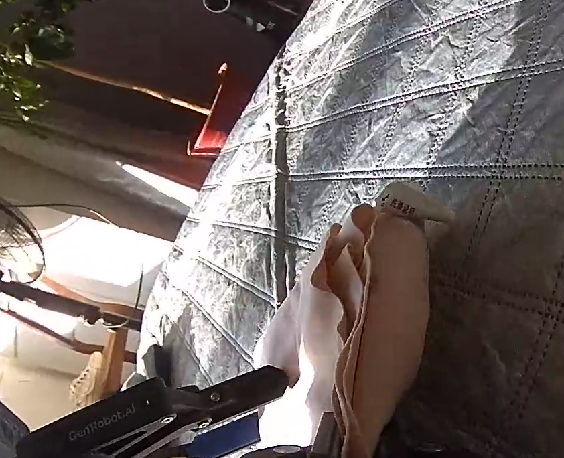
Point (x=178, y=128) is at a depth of 143.1 cm.
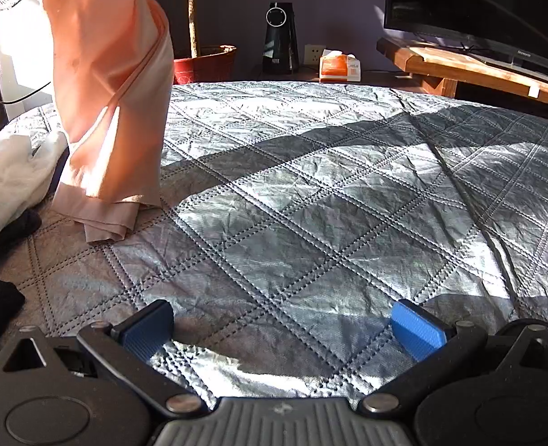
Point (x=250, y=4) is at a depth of 105.6 cm.
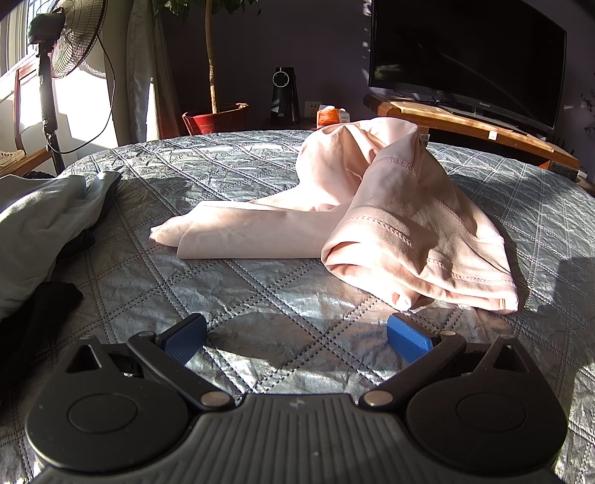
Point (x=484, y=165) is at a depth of 39.4 cm.
